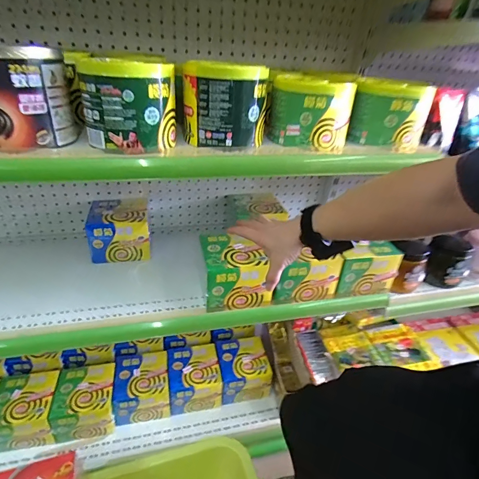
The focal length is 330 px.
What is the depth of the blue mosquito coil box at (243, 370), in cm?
96.5
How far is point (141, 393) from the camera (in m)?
0.849
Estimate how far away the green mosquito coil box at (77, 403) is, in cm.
85.8
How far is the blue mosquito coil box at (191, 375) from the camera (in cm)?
93.0
